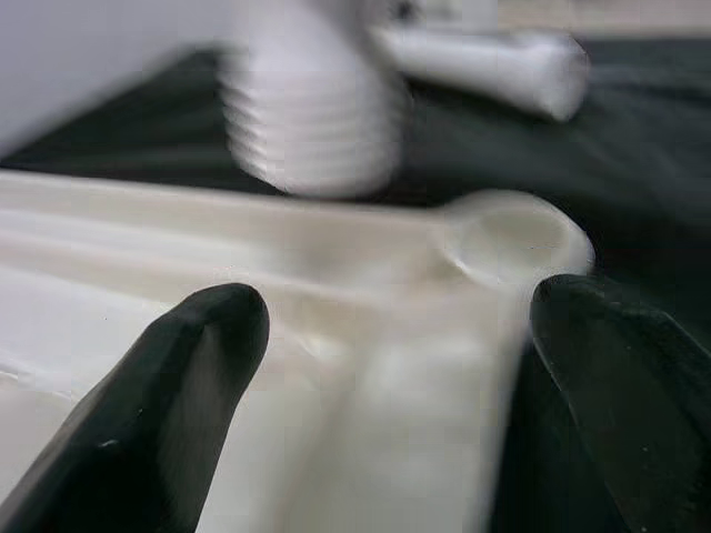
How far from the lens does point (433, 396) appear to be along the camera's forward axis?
141mm

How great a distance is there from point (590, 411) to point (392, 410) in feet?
0.244

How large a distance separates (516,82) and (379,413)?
246 mm

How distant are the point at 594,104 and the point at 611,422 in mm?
299

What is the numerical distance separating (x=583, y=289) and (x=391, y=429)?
0.078 metres

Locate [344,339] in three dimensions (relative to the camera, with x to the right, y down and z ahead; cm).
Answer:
(-0.5, 2.7, 16.7)

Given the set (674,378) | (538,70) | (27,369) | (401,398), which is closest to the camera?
(674,378)

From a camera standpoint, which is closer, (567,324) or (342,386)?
(567,324)

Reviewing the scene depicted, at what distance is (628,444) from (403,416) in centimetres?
7.9

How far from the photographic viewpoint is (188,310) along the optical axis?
0.078 meters

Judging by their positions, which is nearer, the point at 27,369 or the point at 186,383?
the point at 186,383

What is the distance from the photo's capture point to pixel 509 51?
0.975ft

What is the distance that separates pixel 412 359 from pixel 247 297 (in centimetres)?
7.5

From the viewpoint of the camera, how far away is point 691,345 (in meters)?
0.066

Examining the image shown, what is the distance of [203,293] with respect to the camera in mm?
89

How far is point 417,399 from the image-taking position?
5.63 inches

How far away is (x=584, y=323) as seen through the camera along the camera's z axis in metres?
0.080

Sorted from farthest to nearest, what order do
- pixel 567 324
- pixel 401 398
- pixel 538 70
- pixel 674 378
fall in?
pixel 538 70
pixel 401 398
pixel 567 324
pixel 674 378

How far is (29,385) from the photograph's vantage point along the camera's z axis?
0.185 meters

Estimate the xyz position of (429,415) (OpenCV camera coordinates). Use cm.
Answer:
(2.1, 4.6, 13.7)

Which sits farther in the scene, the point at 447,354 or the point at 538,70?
the point at 538,70

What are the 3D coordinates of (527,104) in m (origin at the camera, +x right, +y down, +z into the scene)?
(0.113, -0.109, 0.303)

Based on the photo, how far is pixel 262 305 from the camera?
101 millimetres
